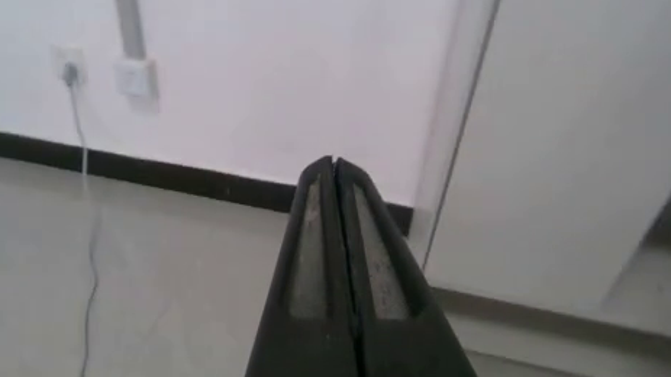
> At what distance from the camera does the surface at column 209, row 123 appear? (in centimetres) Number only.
80.2
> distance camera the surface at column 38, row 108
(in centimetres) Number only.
83.8
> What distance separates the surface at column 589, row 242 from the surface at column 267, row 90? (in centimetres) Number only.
49.7
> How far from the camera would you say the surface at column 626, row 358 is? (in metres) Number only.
0.678
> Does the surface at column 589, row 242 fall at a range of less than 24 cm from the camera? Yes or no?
no
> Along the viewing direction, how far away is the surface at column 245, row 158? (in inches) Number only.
32.7
